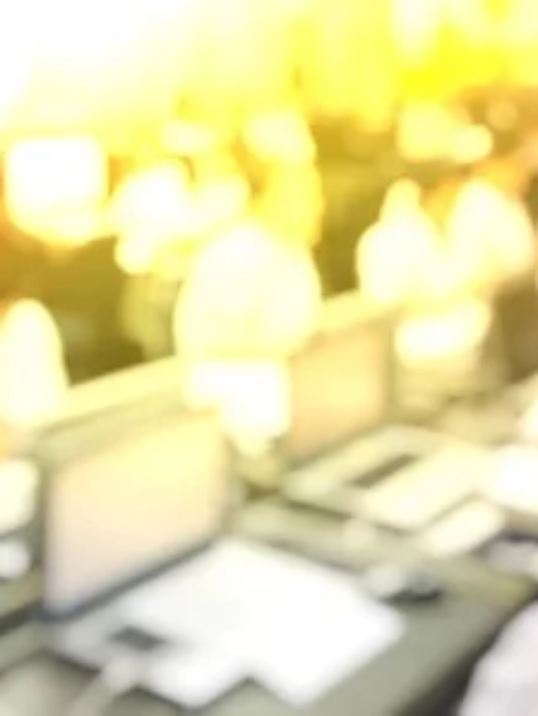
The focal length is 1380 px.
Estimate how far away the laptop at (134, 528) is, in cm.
175.5
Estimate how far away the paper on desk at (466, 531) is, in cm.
212.9
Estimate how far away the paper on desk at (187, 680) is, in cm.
163.2
